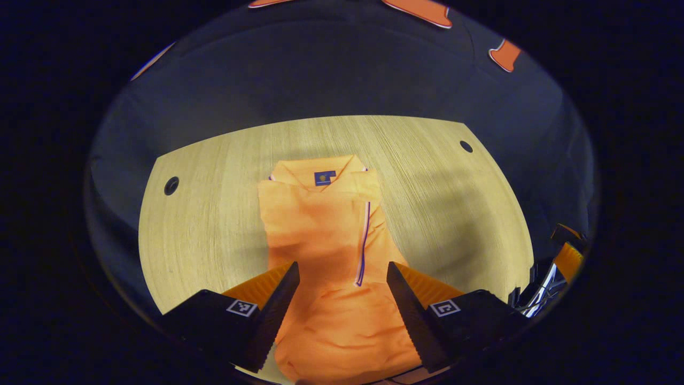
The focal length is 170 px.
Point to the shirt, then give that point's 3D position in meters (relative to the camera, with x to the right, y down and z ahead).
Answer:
[325, 224], at (-0.026, 0.050, 0.273)

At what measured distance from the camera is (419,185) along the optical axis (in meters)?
0.34

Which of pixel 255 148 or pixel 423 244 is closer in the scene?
pixel 423 244

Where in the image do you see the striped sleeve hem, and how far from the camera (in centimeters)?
(363, 243), 26.4 centimeters

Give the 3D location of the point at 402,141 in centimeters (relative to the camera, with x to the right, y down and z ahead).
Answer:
(15.4, -15.9, 39.3)

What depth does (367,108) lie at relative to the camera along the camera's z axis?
0.39 m

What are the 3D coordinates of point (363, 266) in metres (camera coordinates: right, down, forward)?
(0.034, 0.122, 0.246)

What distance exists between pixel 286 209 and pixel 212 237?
0.17 metres

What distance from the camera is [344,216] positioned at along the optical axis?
282 millimetres

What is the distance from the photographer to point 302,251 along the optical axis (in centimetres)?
24.8

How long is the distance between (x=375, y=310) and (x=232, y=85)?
1.723 ft

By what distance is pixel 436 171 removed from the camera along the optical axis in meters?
0.36

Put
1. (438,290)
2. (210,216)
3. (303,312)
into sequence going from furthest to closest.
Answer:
(210,216), (303,312), (438,290)

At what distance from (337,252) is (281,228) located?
101 millimetres

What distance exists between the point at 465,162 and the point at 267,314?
546 millimetres

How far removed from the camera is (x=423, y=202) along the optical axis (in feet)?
1.04

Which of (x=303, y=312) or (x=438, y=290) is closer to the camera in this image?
(x=438, y=290)

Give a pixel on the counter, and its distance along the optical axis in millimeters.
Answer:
(444, 203), 319 millimeters

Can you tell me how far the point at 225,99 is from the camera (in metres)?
0.23

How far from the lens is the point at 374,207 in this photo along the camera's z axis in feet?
0.98
